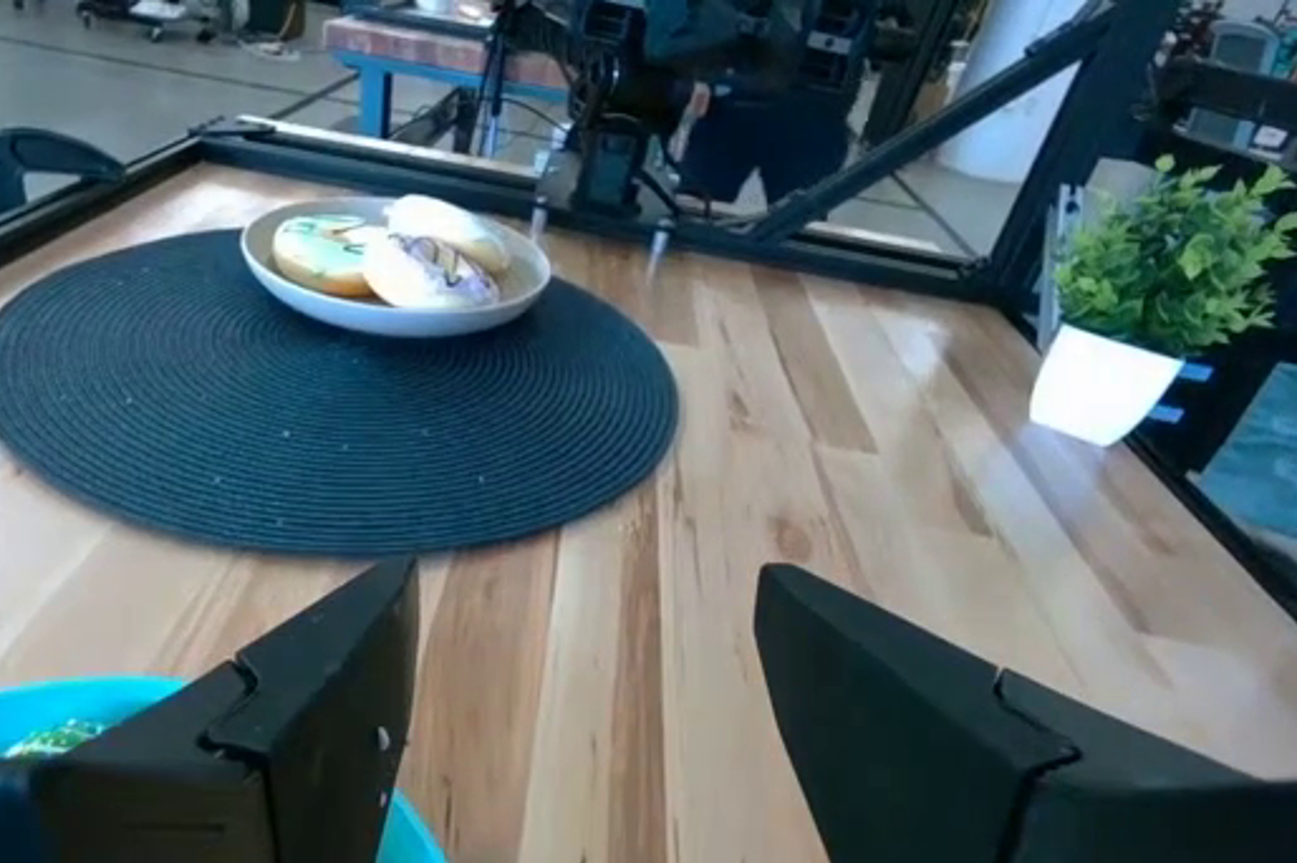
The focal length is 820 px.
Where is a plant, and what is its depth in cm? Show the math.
Position in the image: (1162, 268)
Edges: (1109, 209), (1272, 302)
Size in pixels = sqrt((1272 - 1109)^2 + (302 - 209)^2) = 188 px
Real size ≈ 10.5 cm
Distance = focal length * real size / size in pixels = 820 * 10.5 / 188 = 45.8 cm
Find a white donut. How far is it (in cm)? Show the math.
Position in the image: (420, 215)
Edges: (391, 204), (509, 256)
Size in pixels = sqrt((509 - 391)^2 + (256 - 204)^2) = 129 px
Real size ≈ 8.8 cm
Distance = focal length * real size / size in pixels = 820 * 8.8 / 129 = 55.9 cm
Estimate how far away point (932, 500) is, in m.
0.442
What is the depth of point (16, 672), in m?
0.263
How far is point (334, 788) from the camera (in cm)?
7.1
